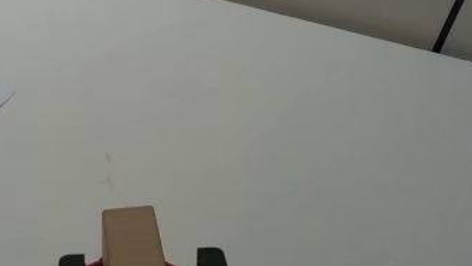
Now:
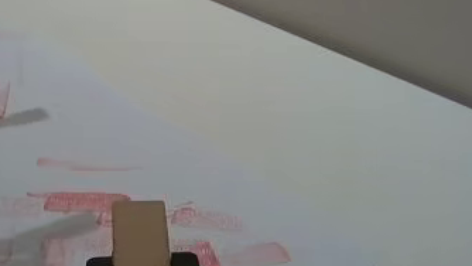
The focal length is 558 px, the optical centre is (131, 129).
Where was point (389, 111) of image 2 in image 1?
out of view
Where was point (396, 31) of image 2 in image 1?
out of view
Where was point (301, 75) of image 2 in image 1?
out of view
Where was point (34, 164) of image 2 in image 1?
out of view
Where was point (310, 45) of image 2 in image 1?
out of view
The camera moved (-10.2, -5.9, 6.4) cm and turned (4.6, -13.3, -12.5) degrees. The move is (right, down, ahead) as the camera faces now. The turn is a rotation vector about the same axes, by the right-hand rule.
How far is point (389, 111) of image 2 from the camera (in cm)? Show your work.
Same point in image 1: out of view, so can't triangulate
Estimated depth ≈ 33.7 cm
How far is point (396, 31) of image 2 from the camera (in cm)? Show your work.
Same point in image 1: out of view, so can't triangulate
Estimated depth ≈ 36.3 cm
